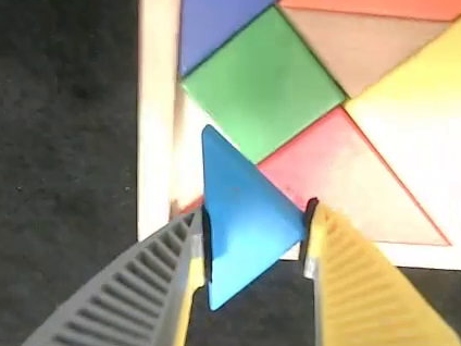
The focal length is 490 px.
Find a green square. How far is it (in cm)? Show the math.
Location: (263, 86)
Endpoints: (227, 43), (296, 133)
Size in the image = sqrt((296 - 227)**2 + (133 - 43)**2) = 113 px
Real size ~ 3.5 cm
Depth = focal length * real size / size in the image = 490 * 3.5 / 113 = 15.2 cm
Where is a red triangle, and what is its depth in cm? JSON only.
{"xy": [345, 178], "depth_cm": 16.0}
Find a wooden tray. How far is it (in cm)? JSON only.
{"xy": [158, 54], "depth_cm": 14.5}
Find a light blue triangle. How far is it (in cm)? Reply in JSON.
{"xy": [245, 230], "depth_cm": 12.4}
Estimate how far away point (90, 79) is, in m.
0.153
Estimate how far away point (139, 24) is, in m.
0.145
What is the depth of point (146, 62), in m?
0.146
